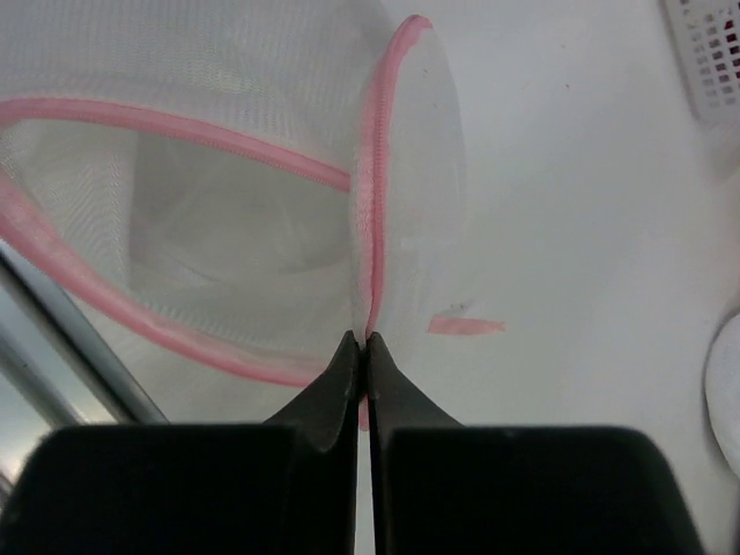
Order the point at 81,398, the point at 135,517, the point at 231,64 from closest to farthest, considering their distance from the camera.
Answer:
1. the point at 135,517
2. the point at 81,398
3. the point at 231,64

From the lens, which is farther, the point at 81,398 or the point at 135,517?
the point at 81,398

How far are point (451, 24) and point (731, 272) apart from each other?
407 mm

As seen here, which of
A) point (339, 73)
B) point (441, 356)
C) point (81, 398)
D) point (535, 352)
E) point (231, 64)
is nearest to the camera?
point (81, 398)

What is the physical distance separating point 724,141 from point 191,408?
1.814 feet

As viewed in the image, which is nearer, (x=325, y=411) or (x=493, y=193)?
(x=325, y=411)

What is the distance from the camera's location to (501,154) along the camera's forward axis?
0.300 m

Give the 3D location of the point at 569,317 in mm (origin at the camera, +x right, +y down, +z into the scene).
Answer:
(150, 29, 335)

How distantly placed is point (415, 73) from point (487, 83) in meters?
0.058

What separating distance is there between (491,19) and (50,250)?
28.9cm

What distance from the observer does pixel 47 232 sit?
17.8 centimetres

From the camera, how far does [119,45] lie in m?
0.189

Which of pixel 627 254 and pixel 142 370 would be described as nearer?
pixel 142 370

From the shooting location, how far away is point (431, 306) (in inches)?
10.67

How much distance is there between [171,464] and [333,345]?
0.208 metres

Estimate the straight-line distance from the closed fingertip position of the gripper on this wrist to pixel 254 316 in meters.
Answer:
0.087

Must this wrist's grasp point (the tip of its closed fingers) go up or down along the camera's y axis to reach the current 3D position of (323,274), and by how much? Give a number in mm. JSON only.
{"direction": "up", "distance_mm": 23}

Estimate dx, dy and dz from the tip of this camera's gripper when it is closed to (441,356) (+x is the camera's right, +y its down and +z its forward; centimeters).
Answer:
(4.6, 2.7, 12.6)

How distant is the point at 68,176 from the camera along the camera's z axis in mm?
181

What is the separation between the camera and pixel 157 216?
0.197 m

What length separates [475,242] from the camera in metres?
0.289

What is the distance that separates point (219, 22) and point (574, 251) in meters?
0.277

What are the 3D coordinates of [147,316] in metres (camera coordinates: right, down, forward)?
(-0.095, 0.016, 0.194)

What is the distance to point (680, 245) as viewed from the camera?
1.365 feet

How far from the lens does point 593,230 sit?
35.0cm

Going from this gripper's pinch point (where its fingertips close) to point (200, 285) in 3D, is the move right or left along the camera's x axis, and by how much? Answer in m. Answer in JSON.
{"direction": "left", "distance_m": 0.074}

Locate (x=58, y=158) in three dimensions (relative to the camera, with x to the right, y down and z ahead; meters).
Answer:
(-0.124, -0.048, 0.179)
